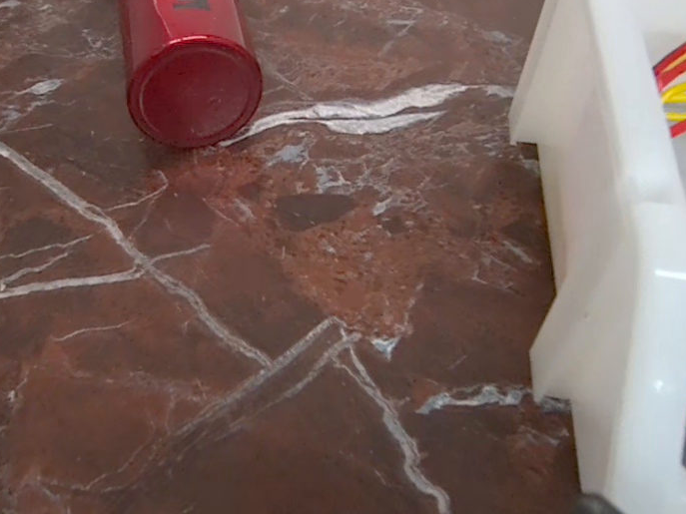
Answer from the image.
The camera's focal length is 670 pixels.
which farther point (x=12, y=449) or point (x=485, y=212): point (x=485, y=212)
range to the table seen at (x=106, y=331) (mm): 201
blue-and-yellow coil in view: No
